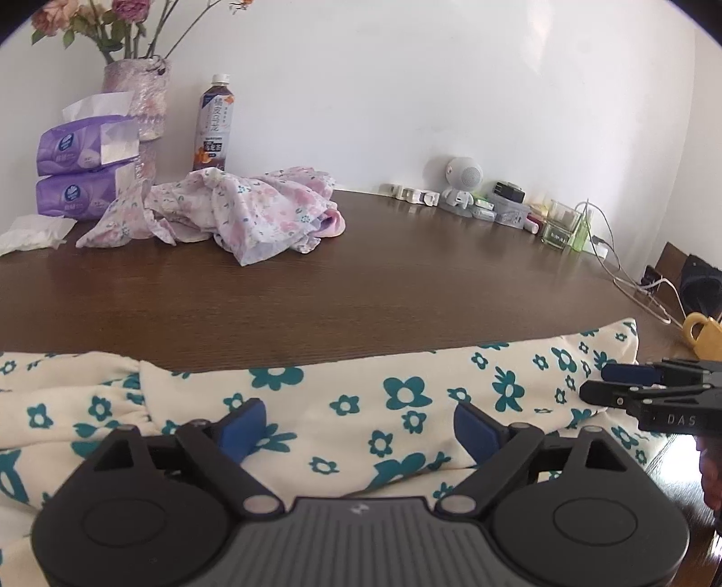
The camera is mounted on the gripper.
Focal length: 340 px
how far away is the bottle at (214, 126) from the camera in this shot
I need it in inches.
The camera is 18.0 inches from the bottle at (214, 126).
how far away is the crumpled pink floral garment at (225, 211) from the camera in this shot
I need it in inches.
The camera is 12.1 inches from the crumpled pink floral garment at (225, 211).
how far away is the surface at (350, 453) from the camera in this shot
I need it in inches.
The camera is 5.5 inches from the surface at (350, 453).
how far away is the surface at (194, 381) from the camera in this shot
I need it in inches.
The camera is 6.2 inches from the surface at (194, 381).
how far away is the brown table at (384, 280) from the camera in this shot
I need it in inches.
The camera is 12.8 inches from the brown table at (384, 280).
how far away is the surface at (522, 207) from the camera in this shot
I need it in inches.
The camera is 29.0 inches from the surface at (522, 207).
